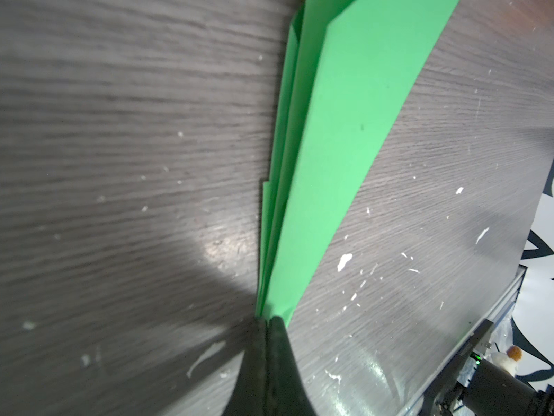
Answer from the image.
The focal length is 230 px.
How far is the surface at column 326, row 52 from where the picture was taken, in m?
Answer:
about 0.074 m
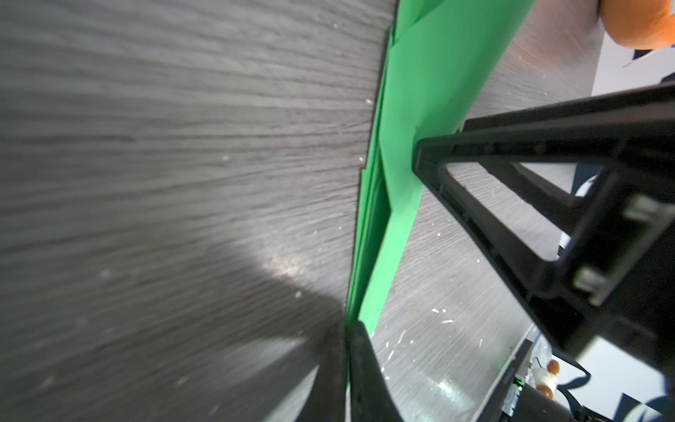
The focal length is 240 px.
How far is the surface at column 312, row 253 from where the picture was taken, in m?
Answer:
about 0.081 m
